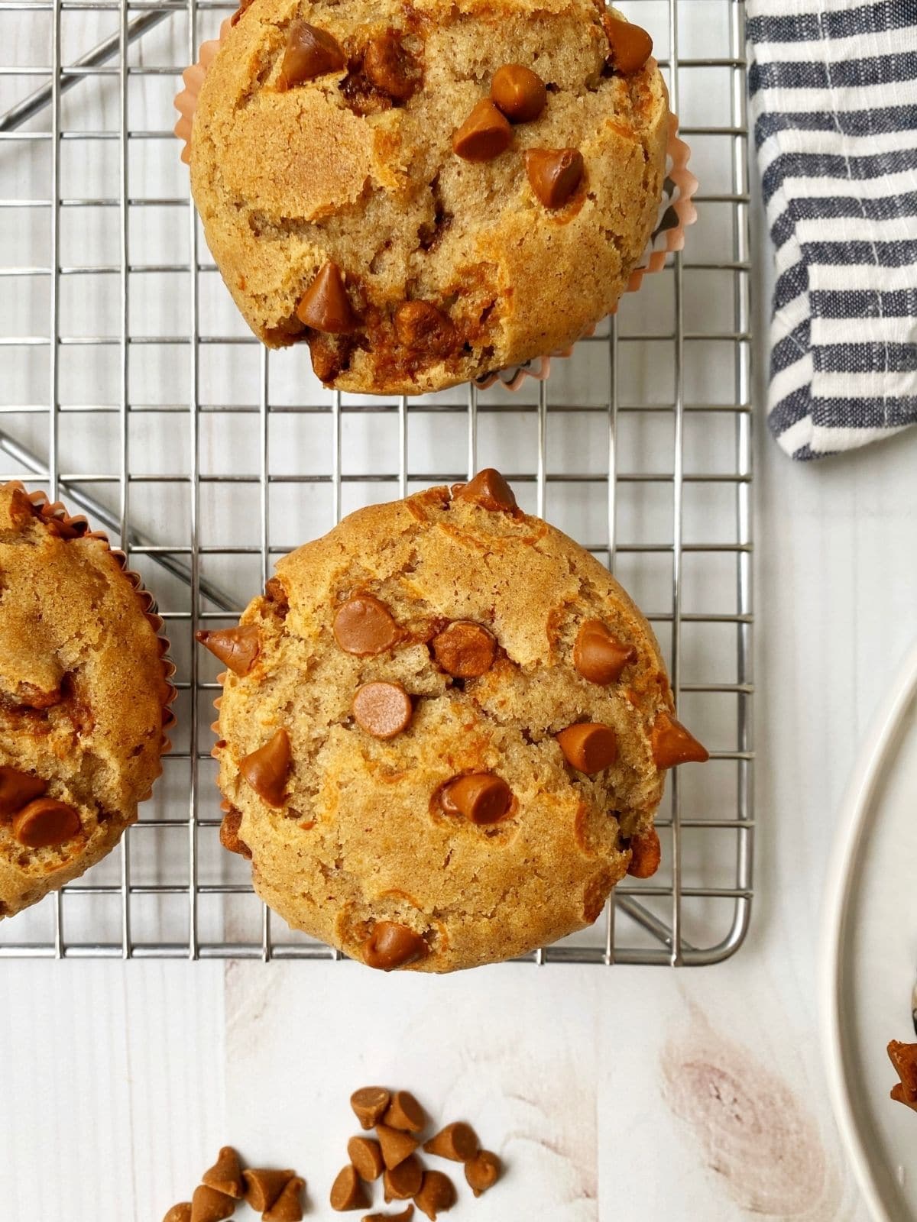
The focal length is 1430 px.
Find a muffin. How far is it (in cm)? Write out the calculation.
Position in the image: (442, 735)
Endpoints: (416, 969), (478, 474)
Size in pixels = √((478 − 416)² + (969 − 474)²) = 499 px
Actual size ≈ 7.6 cm
Depth = focal length × actual size / size in pixels = 1430 × 7.6 / 499 = 21.8 cm
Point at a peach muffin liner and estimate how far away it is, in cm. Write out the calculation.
Position in the image: (651, 260)
Endpoints: (177, 98), (680, 248)
Size in pixels = √((680 − 177)² + (248 − 98)²) = 525 px
Actual size ≈ 8.9 cm
Depth = focal length × actual size / size in pixels = 1430 × 8.9 / 525 = 24.2 cm
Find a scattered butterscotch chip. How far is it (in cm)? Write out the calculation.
Position in the image: (269, 767)
Endpoints: (264, 800), (281, 726)
Size in pixels = √((281 − 264)² + (800 − 726)²) = 76 px
Actual size ≈ 1.2 cm
Depth = focal length × actual size / size in pixels = 1430 × 1.2 / 76 = 22.6 cm
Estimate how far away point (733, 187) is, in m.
0.257
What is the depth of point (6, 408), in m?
0.259
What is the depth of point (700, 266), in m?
0.255
